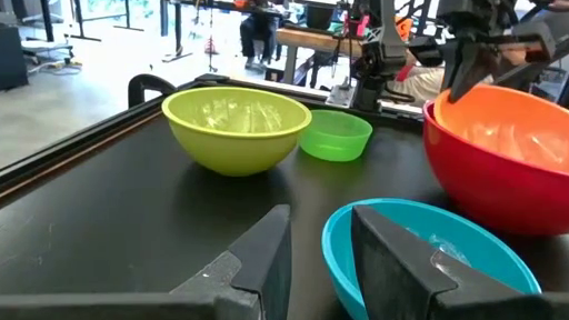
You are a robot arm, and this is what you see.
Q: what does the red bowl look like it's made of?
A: It looks like smooth, glossy plastic.
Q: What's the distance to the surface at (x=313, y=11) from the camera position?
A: ~81.0 inches
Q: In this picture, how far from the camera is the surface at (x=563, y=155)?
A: ~17.8 inches
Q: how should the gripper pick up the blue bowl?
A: pinch the rim gently, keep it level
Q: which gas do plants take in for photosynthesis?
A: carbon dioxide
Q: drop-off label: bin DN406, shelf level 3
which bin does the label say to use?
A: bin DN406
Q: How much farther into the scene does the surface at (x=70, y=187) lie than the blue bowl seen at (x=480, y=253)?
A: ~3.9 inches
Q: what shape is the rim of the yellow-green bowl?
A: Its rim is round, though it looks oval from this angle.
